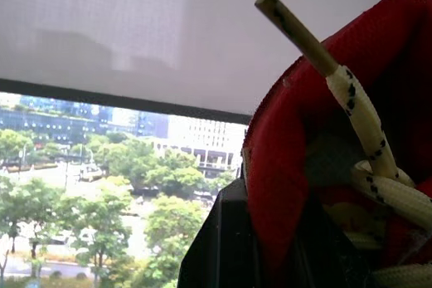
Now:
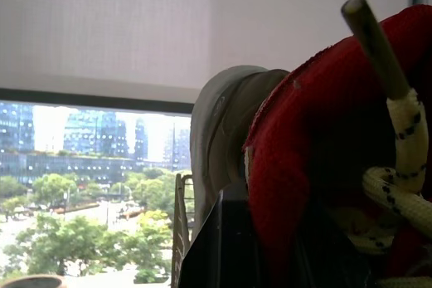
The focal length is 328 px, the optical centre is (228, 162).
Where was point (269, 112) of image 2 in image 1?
on the gripper
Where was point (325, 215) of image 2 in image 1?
on the gripper
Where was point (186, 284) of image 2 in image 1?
on the gripper
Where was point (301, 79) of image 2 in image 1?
on the gripper
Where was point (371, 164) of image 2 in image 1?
on the gripper
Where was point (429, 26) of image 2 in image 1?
on the gripper
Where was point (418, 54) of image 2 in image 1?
on the gripper
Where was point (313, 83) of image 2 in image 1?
on the gripper
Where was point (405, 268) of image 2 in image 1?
on the gripper
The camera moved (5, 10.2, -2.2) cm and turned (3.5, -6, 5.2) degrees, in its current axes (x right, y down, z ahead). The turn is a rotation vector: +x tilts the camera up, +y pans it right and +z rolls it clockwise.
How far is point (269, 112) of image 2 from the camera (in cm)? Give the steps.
Match in image 1: it moves with the camera, so can't triangulate
Estimated depth ≈ 7.5 cm
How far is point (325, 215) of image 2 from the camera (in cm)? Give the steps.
Match in image 1: it moves with the camera, so can't triangulate
Estimated depth ≈ 7.2 cm
